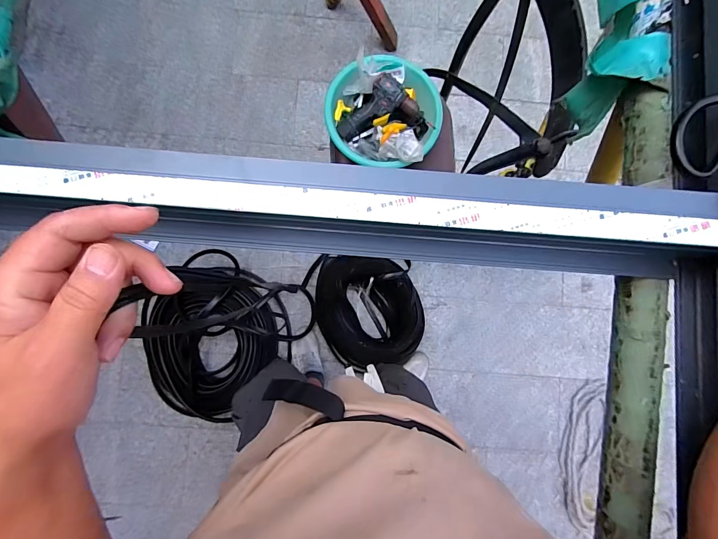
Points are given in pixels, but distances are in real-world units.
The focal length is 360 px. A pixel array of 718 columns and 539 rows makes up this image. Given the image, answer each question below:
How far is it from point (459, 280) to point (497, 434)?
647 millimetres

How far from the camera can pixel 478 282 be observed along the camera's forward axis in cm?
152.1

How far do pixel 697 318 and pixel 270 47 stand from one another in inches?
69.17

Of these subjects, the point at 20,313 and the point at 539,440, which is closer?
the point at 20,313

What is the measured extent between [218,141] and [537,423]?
5.851ft

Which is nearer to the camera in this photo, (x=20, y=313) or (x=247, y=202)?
(x=20, y=313)

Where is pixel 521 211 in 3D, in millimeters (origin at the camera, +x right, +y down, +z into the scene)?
(147, -52, 326)

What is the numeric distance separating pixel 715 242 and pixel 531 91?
1.574 meters

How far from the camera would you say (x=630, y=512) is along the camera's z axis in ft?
1.262

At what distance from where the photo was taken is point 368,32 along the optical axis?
1612 mm

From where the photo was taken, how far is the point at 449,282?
152.1cm

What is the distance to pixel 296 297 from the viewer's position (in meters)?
1.459

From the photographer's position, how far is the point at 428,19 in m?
1.653

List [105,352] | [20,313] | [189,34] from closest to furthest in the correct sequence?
[20,313]
[105,352]
[189,34]

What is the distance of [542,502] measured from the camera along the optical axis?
1469mm

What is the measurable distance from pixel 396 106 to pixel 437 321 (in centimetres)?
86.8

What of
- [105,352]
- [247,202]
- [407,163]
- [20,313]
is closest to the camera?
[20,313]

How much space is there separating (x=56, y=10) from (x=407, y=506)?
7.608ft

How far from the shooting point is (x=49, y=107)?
1503 mm

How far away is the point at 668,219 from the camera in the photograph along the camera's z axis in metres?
0.331

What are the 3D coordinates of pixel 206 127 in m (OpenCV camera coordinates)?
(-0.655, -0.608, 1.540)

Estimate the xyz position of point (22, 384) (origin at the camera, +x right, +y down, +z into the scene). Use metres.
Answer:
(-0.174, 0.059, 0.186)

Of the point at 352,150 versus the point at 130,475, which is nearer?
the point at 352,150
